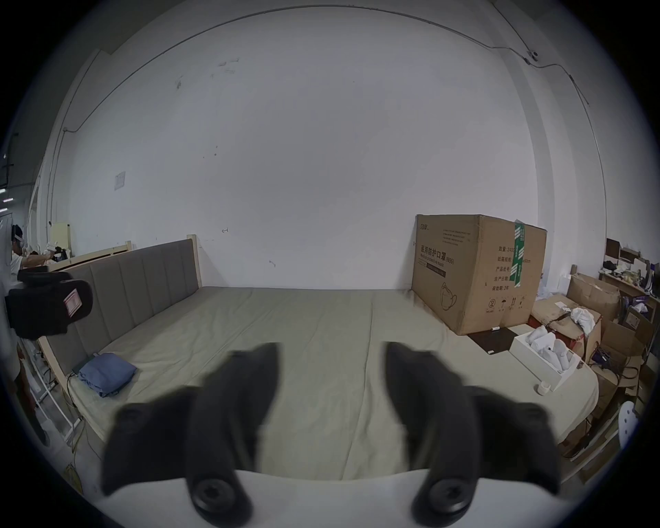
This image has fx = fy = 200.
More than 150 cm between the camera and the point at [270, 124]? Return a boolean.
false

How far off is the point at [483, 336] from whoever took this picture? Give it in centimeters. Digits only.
61.9

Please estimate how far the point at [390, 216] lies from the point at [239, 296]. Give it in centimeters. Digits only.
103.4

